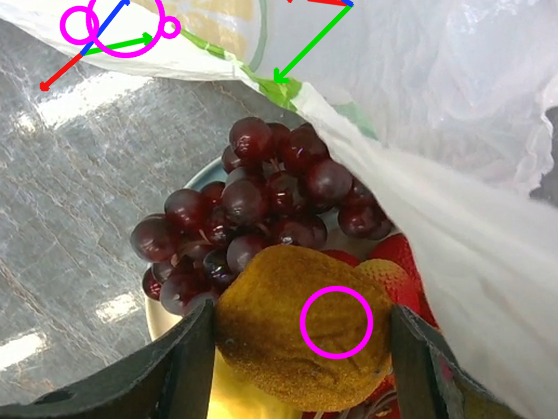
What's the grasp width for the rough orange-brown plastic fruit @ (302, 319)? 5.8cm.
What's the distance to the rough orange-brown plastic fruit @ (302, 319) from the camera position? 13.6cm.
